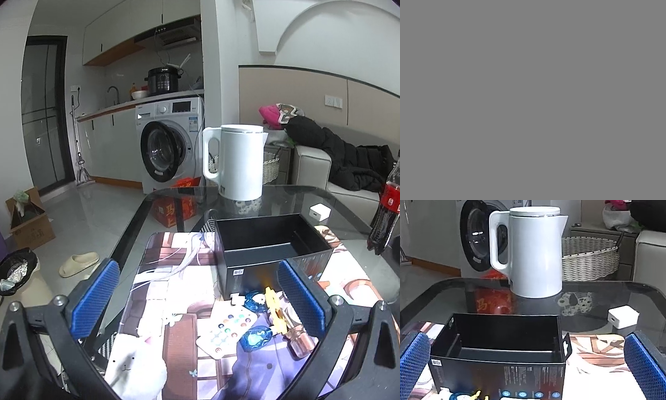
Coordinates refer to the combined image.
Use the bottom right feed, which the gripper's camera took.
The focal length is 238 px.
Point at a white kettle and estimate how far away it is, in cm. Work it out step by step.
Pixel: (535, 252)
Opposite edges: (528, 206), (528, 297)
Size in pixels = 297 - 206 = 91 px
True size ~ 23.1 cm
Depth = focal length * true size / size in pixels = 238 * 23.1 / 91 = 60.4 cm
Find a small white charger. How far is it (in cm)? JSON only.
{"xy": [622, 317], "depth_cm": 45.3}
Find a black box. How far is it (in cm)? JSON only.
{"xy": [500, 356], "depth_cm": 37.5}
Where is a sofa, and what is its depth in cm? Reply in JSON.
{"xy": [655, 254], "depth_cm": 84.3}
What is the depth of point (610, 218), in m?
1.341
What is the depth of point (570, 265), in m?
1.060
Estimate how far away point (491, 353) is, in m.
0.383
